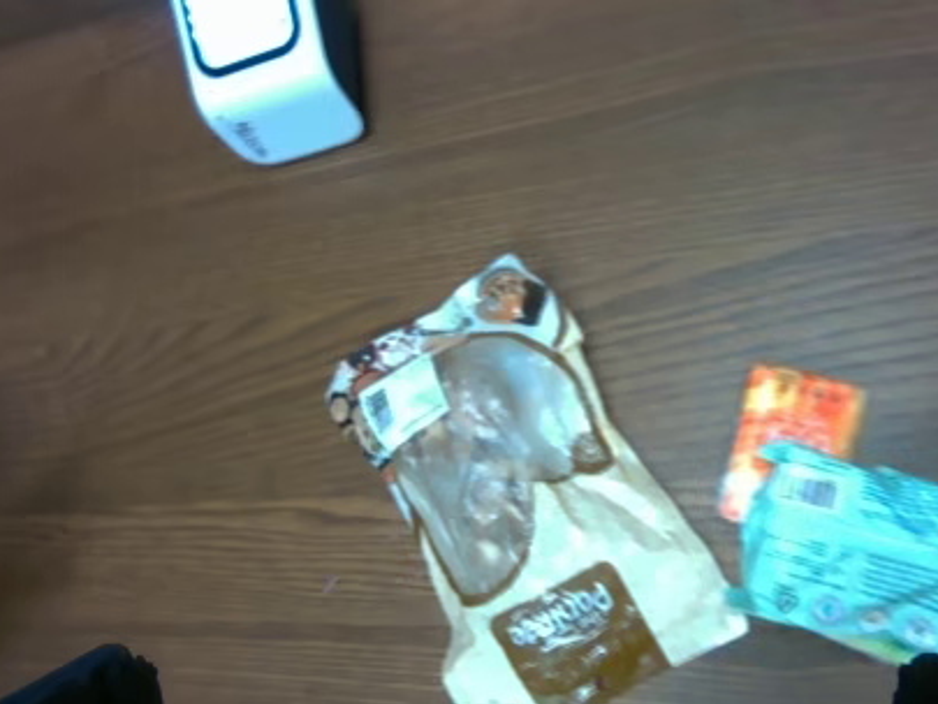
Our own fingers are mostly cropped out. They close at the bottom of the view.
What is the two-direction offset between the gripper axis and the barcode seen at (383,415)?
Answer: Move 86 mm to the left and 100 mm down.
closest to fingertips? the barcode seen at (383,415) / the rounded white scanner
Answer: The barcode is closer.
